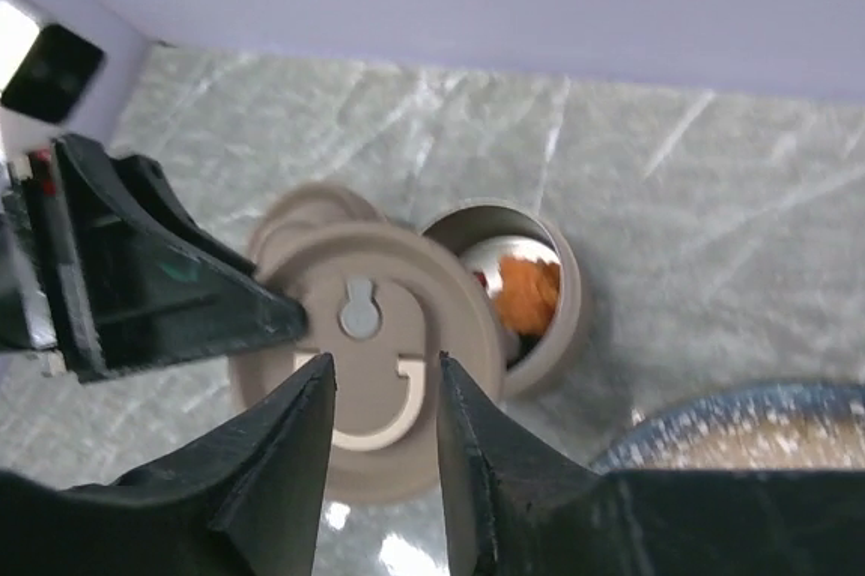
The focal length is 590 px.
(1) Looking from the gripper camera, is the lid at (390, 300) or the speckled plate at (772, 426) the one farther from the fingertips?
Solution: the speckled plate
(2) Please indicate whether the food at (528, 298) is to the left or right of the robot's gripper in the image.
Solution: right
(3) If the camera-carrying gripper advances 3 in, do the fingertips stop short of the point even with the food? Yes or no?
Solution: yes
